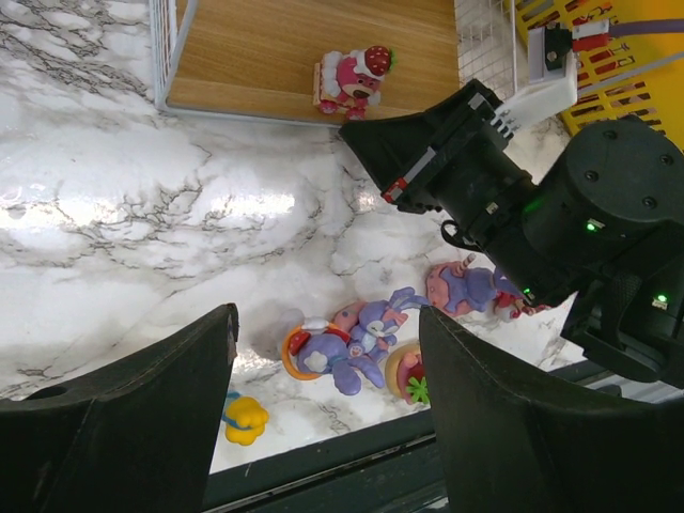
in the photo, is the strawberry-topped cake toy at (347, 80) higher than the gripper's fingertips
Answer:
Yes.
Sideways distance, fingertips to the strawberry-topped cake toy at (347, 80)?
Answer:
Centering the tool tip on the strawberry-topped cake toy at (347, 80) calls for a sideways translation of 0.3 inches right.
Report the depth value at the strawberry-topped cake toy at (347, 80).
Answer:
Looking through the camera, the strawberry-topped cake toy at (347, 80) is about 12.7 inches away.
